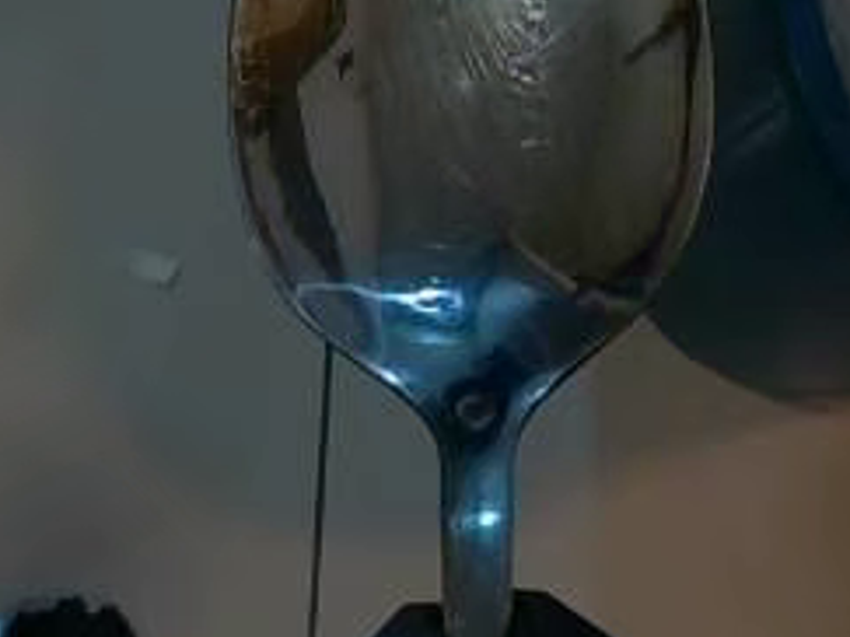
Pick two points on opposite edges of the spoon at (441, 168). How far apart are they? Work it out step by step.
Actual size ≈ 4.1 cm
Edges: (236, 168), (708, 168)
Size in the image = 708 − 236 = 472 px
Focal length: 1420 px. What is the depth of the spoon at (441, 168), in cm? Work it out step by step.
Distance from the camera = focal length × actual size / size in the image = 1420 × 4.1 / 472 = 12.3 cm
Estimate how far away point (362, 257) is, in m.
0.120
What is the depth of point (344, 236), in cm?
12.1
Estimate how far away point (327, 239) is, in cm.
12.2
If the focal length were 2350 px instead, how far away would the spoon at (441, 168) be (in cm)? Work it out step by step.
Distance from the camera = focal length × actual size / size in the image = 2350 × 4.1 / 472 = 20.4 cm
